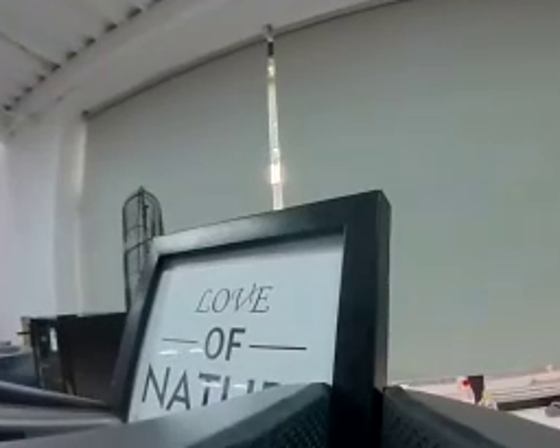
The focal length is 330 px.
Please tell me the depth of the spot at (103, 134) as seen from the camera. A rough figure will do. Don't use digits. Two hundred sixty-five centimetres.
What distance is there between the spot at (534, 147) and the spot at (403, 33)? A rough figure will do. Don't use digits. Ninety-four centimetres.
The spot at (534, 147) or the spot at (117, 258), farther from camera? The spot at (117, 258).
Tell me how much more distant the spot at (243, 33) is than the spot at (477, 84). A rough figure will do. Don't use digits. Sixty-one centimetres.
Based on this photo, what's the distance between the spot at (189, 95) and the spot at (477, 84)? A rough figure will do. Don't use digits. One hundred eighty-two centimetres.
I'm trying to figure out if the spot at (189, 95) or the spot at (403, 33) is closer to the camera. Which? The spot at (403, 33).
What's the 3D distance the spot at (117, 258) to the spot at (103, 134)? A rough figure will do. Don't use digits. One hundred four centimetres.
